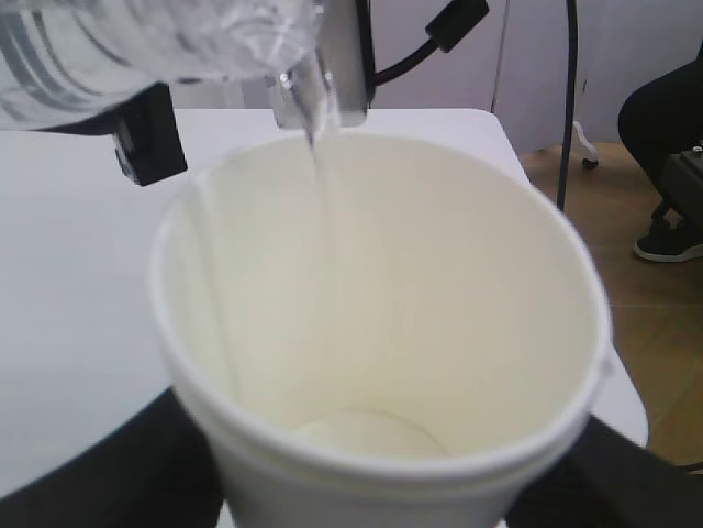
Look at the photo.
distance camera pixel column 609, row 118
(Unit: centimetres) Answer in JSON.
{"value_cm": 213.4}

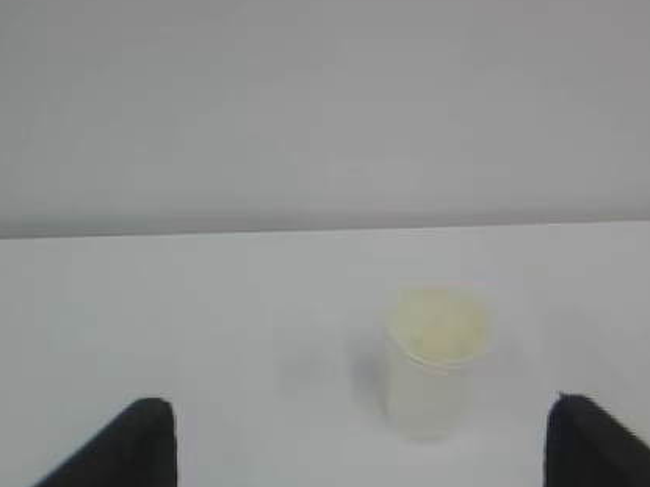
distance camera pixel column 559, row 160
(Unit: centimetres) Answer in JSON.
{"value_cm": 69.2}

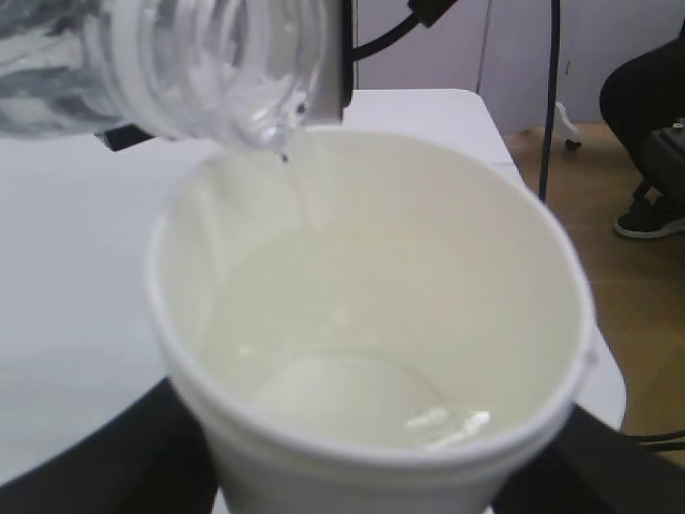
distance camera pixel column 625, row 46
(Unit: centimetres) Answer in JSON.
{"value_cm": 205.9}

